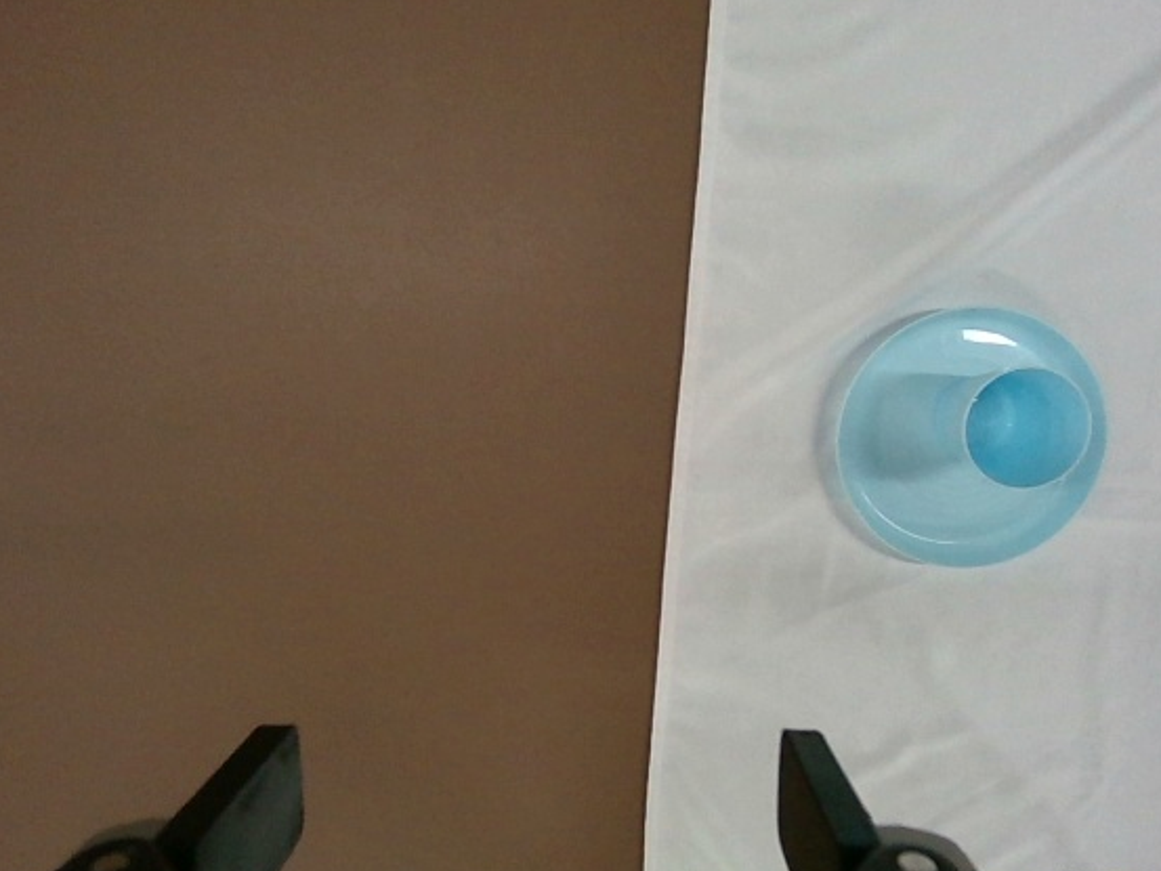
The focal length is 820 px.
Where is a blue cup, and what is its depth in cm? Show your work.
Location: (1025, 425)
Edge pixels: (1027, 370), (1027, 485)
Size in the image = 485 − 370 = 115 px
Real size ≈ 7.6 cm
Distance from the camera = focal length × real size ÷ size in the image = 820 × 7.6 ÷ 115 = 54.2 cm
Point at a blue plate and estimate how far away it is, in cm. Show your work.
Location: (880, 469)
Edge pixels: (834, 437), (1105, 437)
Size in the image = 1105 − 834 = 271 px
Real size ≈ 18.9 cm
Distance from the camera = focal length × real size ÷ size in the image = 820 × 18.9 ÷ 271 = 57.2 cm
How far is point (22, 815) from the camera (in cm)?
68.6
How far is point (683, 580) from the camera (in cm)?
61.0
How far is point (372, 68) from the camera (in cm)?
56.8
